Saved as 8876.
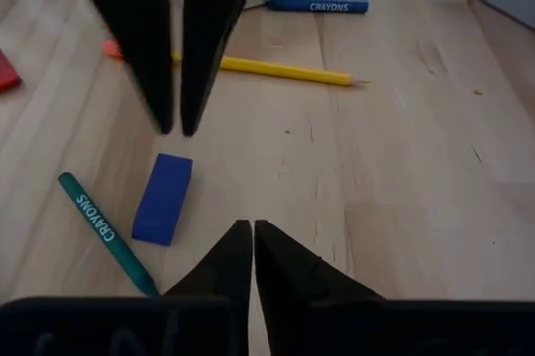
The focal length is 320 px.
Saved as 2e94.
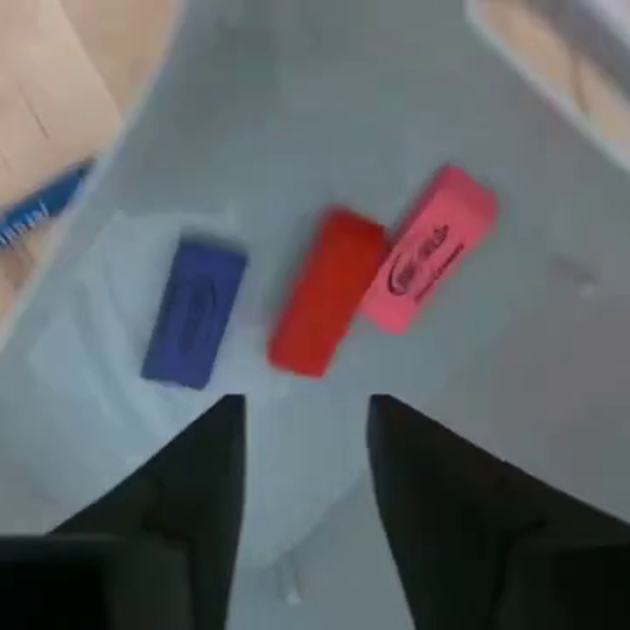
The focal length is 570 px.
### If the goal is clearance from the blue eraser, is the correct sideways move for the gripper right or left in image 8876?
right

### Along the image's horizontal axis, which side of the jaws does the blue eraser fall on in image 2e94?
left

